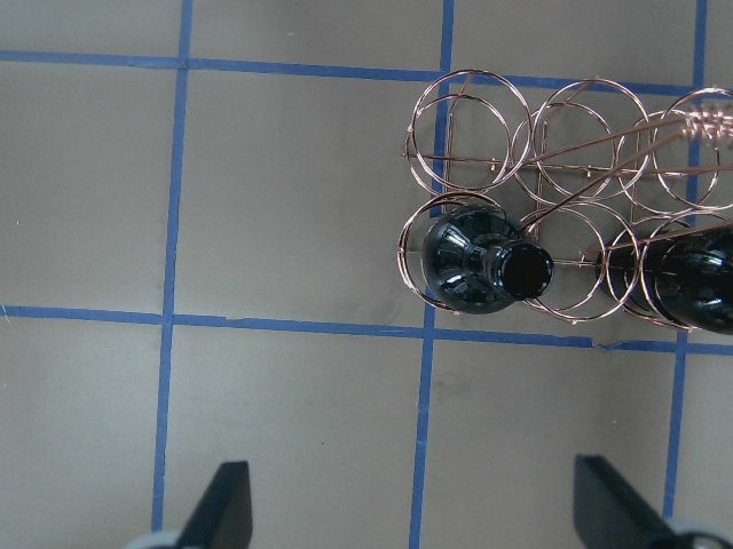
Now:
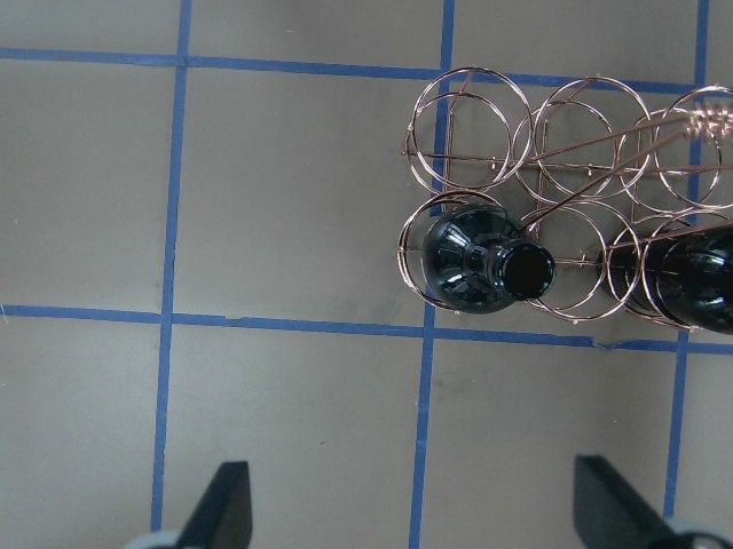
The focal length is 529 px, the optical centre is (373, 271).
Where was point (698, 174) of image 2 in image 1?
[696, 175]
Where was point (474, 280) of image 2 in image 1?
[474, 281]
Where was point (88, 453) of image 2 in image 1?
[89, 453]
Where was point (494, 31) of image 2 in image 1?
[493, 33]
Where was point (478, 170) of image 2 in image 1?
[477, 172]
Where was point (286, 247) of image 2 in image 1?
[287, 248]
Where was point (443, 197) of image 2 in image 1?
[443, 198]
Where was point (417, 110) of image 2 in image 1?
[417, 111]
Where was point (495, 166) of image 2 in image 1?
[494, 167]
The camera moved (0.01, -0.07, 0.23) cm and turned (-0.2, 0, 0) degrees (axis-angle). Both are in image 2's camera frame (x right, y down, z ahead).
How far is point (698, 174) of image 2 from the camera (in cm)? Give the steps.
Same point in image 1: (696, 175)
Lens distortion: small
Corrected for the turn = (696, 175) rotated by (0.2, 0, 0) degrees = (696, 173)
Parallax in x = 696 - 698 = -2 px, too small to triangulate
Estimated depth ≈ 48.7 cm
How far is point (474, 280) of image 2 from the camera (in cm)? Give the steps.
Same point in image 1: (474, 281)
Lens distortion: small
Corrected for the turn = (474, 281) rotated by (0.2, 0, 0) degrees = (474, 279)
Parallax in y = 279 - 280 = -1 px, too small to triangulate
Estimated depth ≈ 30.4 cm
